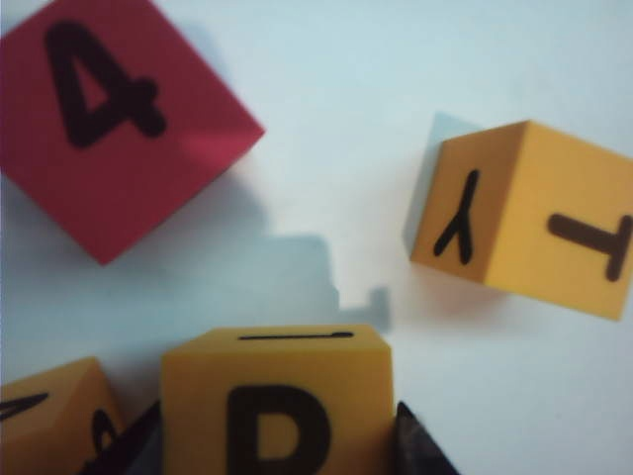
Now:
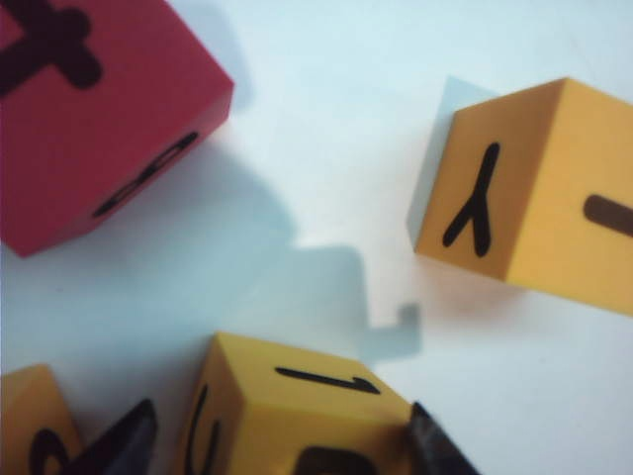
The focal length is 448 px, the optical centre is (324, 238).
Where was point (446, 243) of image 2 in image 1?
[436, 253]
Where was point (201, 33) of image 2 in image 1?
[229, 79]
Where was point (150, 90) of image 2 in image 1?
[202, 137]
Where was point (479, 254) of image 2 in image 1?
[463, 263]
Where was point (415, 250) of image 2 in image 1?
[411, 259]
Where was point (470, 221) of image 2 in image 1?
[455, 234]
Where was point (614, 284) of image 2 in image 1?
[575, 287]
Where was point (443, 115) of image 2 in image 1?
[432, 145]
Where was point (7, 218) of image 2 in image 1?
[92, 236]
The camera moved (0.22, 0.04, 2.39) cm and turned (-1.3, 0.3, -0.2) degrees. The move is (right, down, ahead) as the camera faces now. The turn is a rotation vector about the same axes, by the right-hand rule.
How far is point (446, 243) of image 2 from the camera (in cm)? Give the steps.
Match in image 1: (436, 253)
Lens distortion: small
Without the rotation = (436, 253) rotated by (1.3, -0.3, 0.2) degrees = (433, 243)
Parallax in x = 433 - 446 = -13 px
Pixels from centre = 433 - 324 = 109 px
Depth = (focal length · move right - pixels from centre · move ahead) / parallax = (448 · 0.22 - 109 · 2.39) / (-13) = (98.56 - 260.51) / (-13) = -161.95 / (-13) = 12.5 cm
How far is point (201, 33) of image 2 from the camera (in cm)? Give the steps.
Match in image 1: (229, 79)
Lens distortion: small
Without the rotation = (229, 79) rotated by (1.3, -0.3, 0.2) degrees = (226, 67)
Parallax in y = 67 - 33 = 34 px
Pixels from centre = 67 - 238 = -171 px
Depth = (focal length · move down - pixels from centre · move ahead) / parallax = (448 · 0.04 - (-171) · 2.39) / 34 = (17.92 - (-408.69)) / 34 = 426.61 / 34 = 12.5 cm
